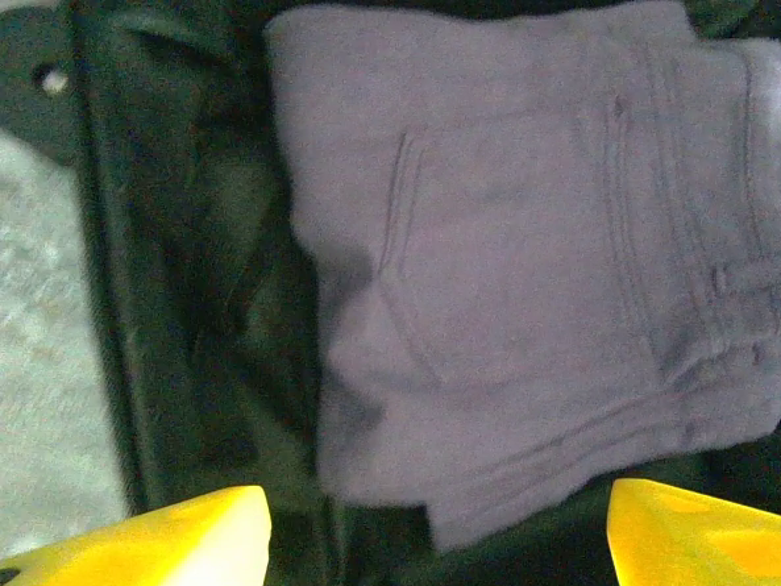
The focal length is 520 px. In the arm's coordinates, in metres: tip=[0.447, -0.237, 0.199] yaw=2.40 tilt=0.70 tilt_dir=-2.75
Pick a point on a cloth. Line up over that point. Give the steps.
Cloth: pixel (557, 217)
Spot straight below the gripper: (332, 453)
Gap right in the picture ≈ 0.099 m
Gap up in the picture ≈ 0.105 m
Picture right, in the arm's axes = (cos(yaw), sin(yaw)) = (cos(2.40), sin(2.40)) = (-0.737, 0.675)
Picture up, in the arm's axes = (-sin(yaw), cos(yaw)) = (-0.675, -0.737)
Move = gap right * picture right + gap up * picture up = 0.099 * (-0.737, 0.675) + 0.105 * (-0.675, -0.737) = (-0.144, -0.011) m
New position = tip + move = (0.447, -0.237) + (-0.144, -0.011) = (0.303, -0.248) m
Distance to move = sqrt((-0.144)^2 + (-0.011)^2) = 0.144 m
Lined up before the move (within 0.02 m)? 0.144 >= 0.02, so no
